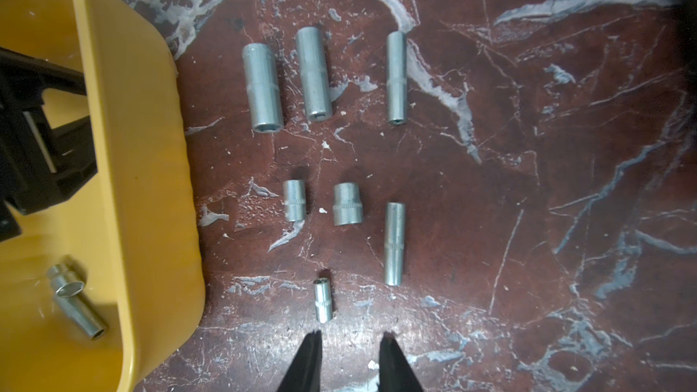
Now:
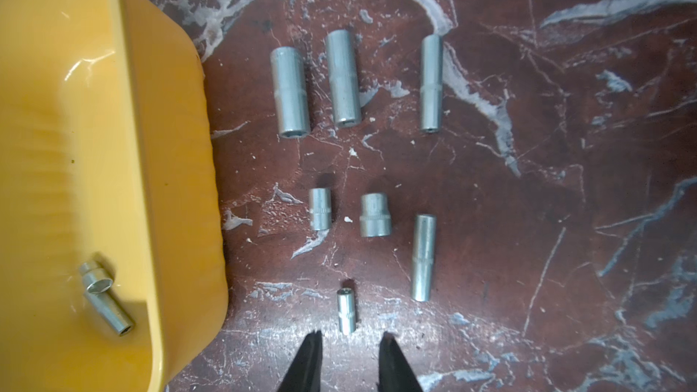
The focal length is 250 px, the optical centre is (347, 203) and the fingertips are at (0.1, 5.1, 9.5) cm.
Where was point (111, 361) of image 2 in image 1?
[81, 366]
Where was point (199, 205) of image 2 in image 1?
[172, 200]
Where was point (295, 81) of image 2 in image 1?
[267, 76]
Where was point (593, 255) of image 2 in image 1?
[548, 234]
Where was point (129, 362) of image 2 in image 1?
[100, 367]
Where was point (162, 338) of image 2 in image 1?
[134, 339]
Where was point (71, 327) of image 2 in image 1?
[40, 333]
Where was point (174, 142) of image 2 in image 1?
[145, 136]
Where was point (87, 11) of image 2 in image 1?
[53, 9]
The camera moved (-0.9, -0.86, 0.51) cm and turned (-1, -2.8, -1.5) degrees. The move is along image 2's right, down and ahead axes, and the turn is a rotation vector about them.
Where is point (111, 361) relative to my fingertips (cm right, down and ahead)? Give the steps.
In image 1: (81, 366)
Lens distortion: small
Without the rotation = (81, 366) rotated by (1, 2.8, 1.5) degrees = (105, 346)
Disparity in y = 346 − 361 = -15 px
Pixels from centre = 346 − 203 = 143 px
Depth = (focal length × move down − pixels from centre × move ahead) / disparity = (250 × (-0.86) − 143 × 0.51) / (-15) = (-215 − 72.93) / (-15) = -287.93 / (-15) = 19.2 cm
Right of the camera ≈ -18.2 cm
Down from the camera ≈ 11.4 cm
Offset = (right, down, depth) − fingertips = (-18.2, 11.4, 19.2) − (0.1, 5.1, 9.5) = (-18.3, 6.3, 9.7) cm
Between the fingers? no
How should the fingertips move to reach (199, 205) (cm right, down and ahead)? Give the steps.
In image 1: (172, 200)
Lens distortion: small
Without the rotation = (172, 200) rotated by (1, 2.8, 1.5) degrees = (190, 192)
Disparity in y = 192 − 205 = -13 px
Pixels from centre = 192 − 203 = -11 px
Depth = (focal length × move down − pixels from centre × move ahead) / disparity = (250 × (-0.86) − (-11) × 0.51) / (-13) = (-215 − (-5.61)) / (-13) = -209.39 / (-13) = 16.1 cm
Right of the camera = (x − centre x) × depth / focal length = (199 − 347) × 16.1 / 250 = -9.5 cm
Down from the camera = (y − centre y) × depth / focal length = (205 − 203) × 16.1 / 250 = 0.1 cm
Offset = (right, down, depth) − fingertips = (-9.5, 0.1, 16.1) − (0.1, 5.1, 9.5) = (-9.6, -5.0, 6.6) cm
Between the fingers? no
